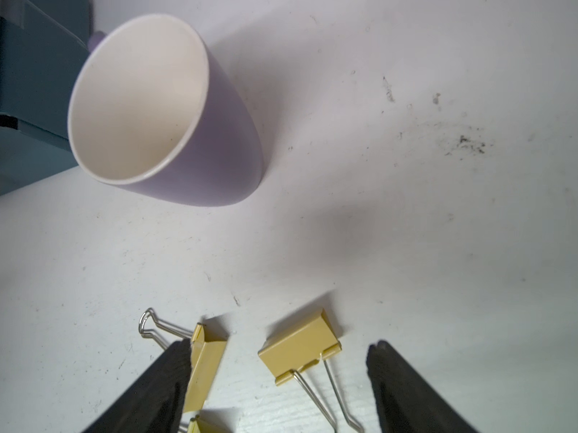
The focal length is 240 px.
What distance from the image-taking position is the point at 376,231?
17.6 centimetres

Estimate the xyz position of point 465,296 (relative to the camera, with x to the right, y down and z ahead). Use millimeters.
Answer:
(110, 47, 159)

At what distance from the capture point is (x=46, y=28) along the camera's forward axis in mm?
216

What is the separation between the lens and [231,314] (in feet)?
0.630

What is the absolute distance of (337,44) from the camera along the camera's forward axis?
0.203 m

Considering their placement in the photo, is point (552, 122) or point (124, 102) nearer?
point (124, 102)

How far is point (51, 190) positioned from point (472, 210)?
0.399 m

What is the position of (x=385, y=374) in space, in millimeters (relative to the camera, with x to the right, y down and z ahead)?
(32, 50, 84)

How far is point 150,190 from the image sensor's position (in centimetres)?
11.6

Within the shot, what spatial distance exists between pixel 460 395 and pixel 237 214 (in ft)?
0.608

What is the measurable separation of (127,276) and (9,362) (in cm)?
16.4

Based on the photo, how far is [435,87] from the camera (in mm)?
181

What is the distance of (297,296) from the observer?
0.599 feet

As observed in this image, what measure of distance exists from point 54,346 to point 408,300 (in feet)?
1.055

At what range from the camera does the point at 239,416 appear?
180 millimetres

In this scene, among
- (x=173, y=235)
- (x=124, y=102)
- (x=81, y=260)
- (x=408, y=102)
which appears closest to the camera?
(x=124, y=102)

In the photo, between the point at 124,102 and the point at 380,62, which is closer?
the point at 124,102

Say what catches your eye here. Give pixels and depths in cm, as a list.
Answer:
- yellow clip [299,346]: 16.4 cm
